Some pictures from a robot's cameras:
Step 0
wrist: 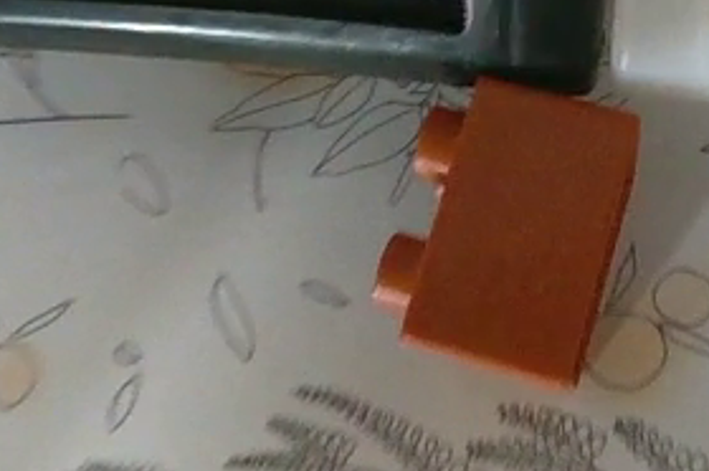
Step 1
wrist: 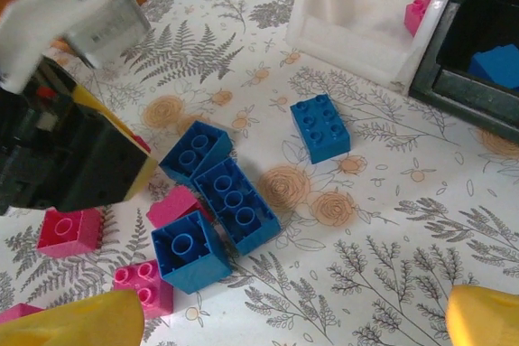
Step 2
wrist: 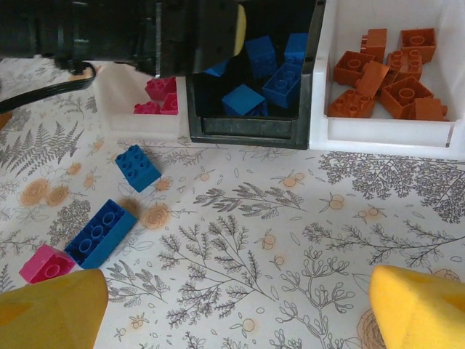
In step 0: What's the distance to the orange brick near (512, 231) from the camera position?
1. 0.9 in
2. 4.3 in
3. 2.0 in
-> 2
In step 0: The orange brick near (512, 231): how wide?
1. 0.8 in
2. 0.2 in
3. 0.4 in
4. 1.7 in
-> 1
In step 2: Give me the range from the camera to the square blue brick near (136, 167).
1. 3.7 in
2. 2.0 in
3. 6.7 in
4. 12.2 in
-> 4
